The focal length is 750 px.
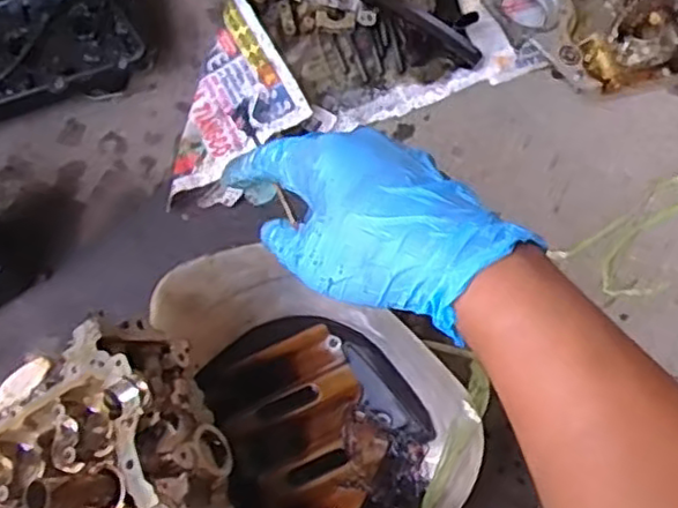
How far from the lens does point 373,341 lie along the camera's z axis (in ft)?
2.691

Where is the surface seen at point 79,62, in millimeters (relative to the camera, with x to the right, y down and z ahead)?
(-327, -239, 942)

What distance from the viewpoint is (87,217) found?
2.972 feet

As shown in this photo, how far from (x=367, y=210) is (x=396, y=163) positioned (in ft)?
0.111

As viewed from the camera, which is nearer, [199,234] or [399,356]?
[399,356]

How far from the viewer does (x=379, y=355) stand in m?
0.839

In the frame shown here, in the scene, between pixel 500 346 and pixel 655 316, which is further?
pixel 655 316

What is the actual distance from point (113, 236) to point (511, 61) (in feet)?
1.845

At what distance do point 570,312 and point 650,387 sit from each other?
0.040m

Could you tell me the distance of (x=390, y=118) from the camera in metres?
0.975

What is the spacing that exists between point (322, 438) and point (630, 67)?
0.593 m

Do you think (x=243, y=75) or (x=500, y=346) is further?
(x=243, y=75)

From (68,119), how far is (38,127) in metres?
0.039

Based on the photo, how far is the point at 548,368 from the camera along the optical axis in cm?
29.0

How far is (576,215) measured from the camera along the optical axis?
36.39 inches

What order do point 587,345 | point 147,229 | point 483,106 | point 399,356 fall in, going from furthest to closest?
point 483,106 > point 147,229 > point 399,356 > point 587,345

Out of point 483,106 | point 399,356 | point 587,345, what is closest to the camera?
point 587,345

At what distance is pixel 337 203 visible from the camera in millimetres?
336

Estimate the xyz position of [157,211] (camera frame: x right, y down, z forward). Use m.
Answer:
(-0.220, -0.051, 0.900)

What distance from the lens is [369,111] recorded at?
97.7 cm

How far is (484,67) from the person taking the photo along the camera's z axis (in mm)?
1008

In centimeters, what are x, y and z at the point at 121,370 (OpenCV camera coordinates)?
(-16.6, 8.9, 56.0)

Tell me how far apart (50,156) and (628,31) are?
0.736 meters
